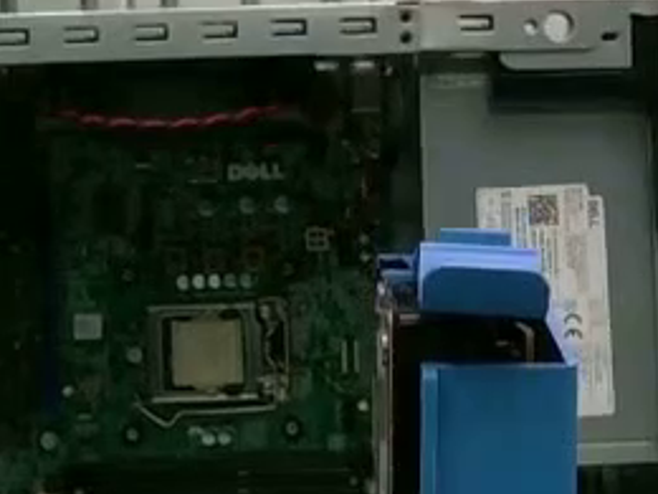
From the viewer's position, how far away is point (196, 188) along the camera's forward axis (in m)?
0.475

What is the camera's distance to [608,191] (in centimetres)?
32.9

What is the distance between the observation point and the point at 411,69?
13.67 inches

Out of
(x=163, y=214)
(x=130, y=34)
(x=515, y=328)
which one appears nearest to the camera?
(x=515, y=328)

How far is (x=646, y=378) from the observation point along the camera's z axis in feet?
1.080

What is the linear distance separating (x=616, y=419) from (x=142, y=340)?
234mm

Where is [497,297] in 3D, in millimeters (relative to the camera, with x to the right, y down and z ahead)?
(22, 6, 129)

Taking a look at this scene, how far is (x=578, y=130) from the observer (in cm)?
33.0

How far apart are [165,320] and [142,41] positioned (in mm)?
184

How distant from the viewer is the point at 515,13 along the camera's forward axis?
1.033 ft

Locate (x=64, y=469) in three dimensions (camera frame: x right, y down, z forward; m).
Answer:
(-0.122, 0.103, 0.478)

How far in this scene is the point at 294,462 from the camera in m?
0.474

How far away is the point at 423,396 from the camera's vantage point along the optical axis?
0.414 feet

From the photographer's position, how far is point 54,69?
13.21 inches

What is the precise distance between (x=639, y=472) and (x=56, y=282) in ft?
0.914

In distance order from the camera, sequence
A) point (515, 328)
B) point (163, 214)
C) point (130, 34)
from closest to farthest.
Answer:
point (515, 328), point (130, 34), point (163, 214)

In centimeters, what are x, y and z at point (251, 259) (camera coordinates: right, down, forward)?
(-3.5, 0.6, 47.2)

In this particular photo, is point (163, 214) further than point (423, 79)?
Yes

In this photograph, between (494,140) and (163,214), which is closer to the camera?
(494,140)

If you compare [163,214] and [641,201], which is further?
[163,214]

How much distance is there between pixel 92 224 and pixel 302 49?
197 mm

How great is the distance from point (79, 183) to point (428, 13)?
0.223 metres
